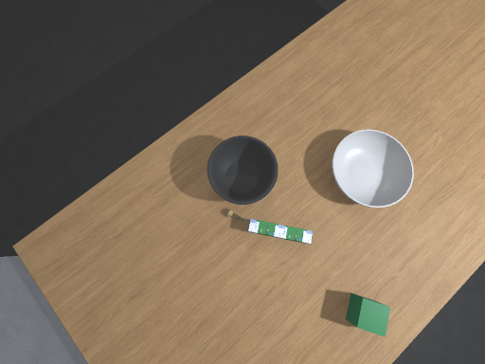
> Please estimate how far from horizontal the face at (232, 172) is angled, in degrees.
1
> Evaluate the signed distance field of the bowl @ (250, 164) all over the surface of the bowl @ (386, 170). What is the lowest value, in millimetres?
120
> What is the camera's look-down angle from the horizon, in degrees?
77
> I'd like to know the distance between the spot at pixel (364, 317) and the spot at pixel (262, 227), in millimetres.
245
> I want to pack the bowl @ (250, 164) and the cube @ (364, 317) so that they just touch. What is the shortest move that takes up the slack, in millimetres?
260
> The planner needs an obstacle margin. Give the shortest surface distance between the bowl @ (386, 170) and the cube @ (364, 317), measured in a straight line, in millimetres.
174
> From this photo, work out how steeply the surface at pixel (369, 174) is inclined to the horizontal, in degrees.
0
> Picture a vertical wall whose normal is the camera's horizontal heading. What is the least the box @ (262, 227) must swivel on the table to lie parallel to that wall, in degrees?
11
